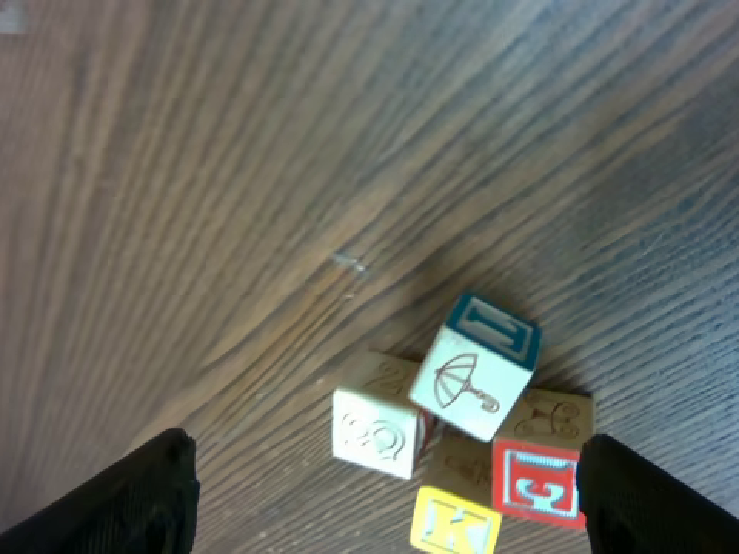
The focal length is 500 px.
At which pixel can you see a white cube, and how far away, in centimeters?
(376,428), 17.0 centimeters

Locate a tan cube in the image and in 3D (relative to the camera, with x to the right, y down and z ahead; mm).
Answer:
(558, 414), at (62, 45, 160)

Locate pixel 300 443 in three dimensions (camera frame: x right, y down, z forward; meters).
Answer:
(-0.031, 0.077, 0.232)

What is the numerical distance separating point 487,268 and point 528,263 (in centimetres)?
1.4

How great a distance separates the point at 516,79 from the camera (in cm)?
14.3

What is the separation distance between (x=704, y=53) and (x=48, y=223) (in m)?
0.27

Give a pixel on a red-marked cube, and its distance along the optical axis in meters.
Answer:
[538, 480], 0.151 meters

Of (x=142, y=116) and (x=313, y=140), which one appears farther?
(x=142, y=116)

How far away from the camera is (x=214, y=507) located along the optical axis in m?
0.28

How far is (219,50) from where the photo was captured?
0.587ft

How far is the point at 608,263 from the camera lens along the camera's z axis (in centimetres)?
15.0

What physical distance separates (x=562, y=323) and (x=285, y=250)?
10.6cm

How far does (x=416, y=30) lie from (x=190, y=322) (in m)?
0.16

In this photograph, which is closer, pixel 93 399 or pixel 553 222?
pixel 553 222

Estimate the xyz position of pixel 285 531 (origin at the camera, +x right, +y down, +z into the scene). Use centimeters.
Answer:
(-4.3, 13.1, 26.0)

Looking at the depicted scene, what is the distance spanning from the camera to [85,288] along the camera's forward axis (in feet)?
0.83

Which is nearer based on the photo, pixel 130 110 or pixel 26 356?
pixel 130 110

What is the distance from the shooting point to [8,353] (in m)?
0.30

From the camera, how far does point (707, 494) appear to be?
16.3cm

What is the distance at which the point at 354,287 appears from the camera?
190 mm
